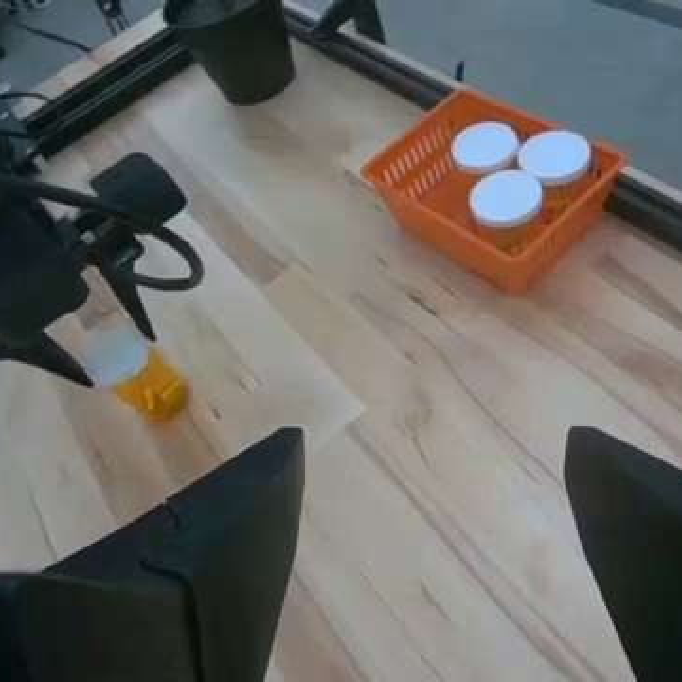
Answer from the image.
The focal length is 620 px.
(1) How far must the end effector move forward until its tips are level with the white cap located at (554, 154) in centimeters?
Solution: 31.7 cm
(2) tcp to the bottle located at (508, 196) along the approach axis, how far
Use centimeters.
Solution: 29.7 cm
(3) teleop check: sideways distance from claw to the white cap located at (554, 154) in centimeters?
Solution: right by 10.3 cm
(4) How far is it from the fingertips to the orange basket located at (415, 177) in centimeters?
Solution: 39.9 cm
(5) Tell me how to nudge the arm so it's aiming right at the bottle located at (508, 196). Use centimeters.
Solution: right by 7.1 cm, then up by 0.8 cm
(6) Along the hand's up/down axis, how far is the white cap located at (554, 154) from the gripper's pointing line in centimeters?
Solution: up by 3.2 cm
